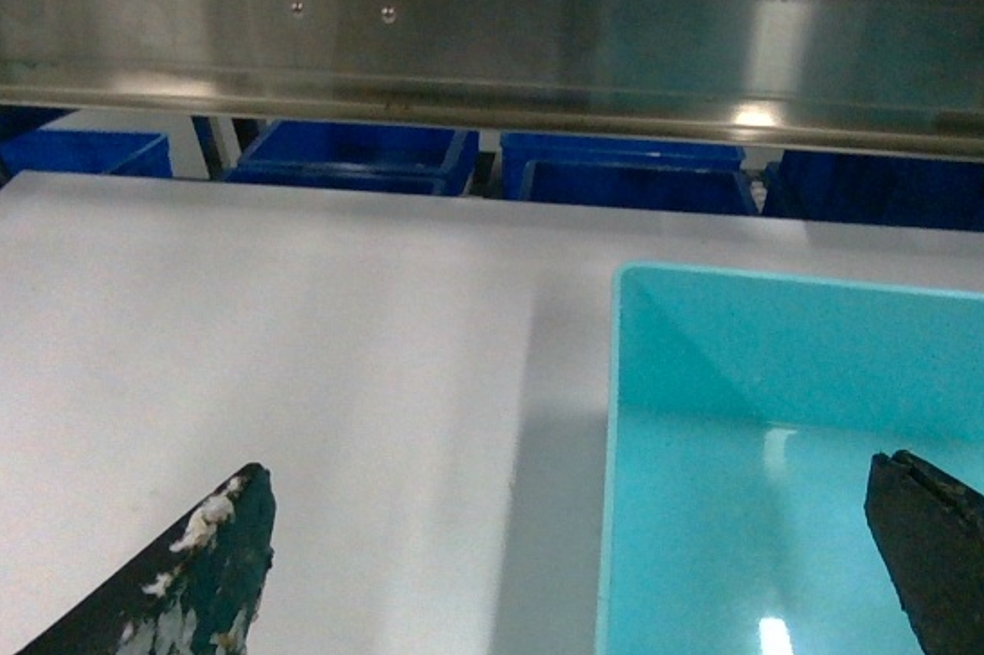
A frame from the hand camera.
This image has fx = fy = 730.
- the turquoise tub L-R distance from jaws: right by 99mm
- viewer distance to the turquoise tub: 322mm
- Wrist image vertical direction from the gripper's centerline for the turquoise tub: down
